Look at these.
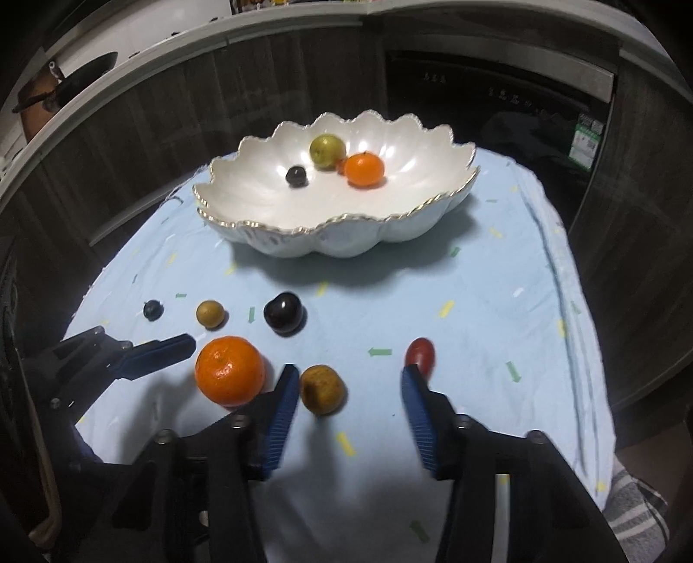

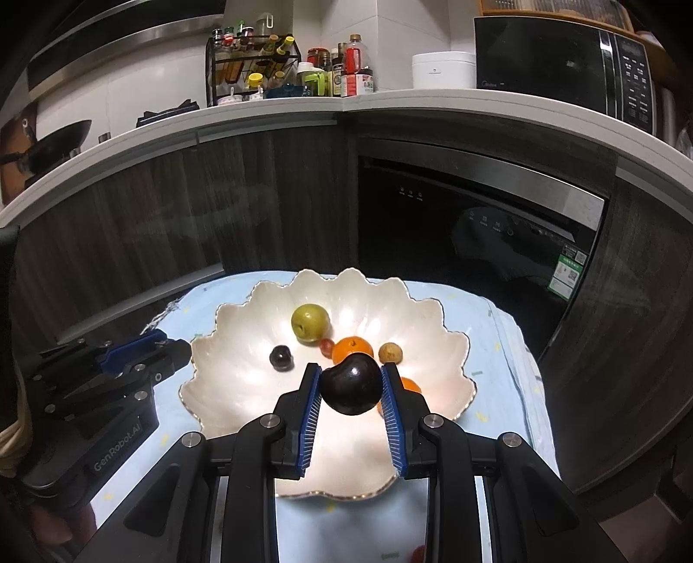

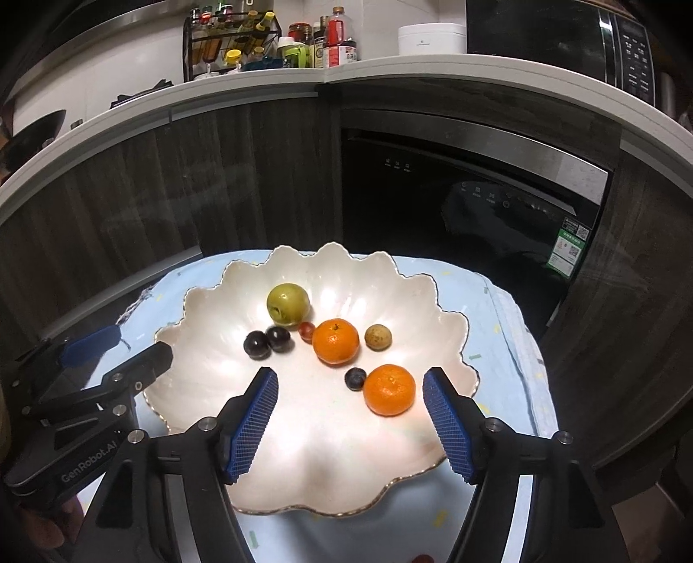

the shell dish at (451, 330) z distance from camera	9 inches
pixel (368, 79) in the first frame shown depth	23 inches
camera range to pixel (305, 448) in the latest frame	8 inches
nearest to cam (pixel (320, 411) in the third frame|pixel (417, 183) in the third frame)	pixel (320, 411) in the third frame
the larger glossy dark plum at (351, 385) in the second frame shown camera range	4 inches
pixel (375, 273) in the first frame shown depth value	8 inches
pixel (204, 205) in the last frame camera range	21 inches
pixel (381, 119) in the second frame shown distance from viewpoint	20 inches
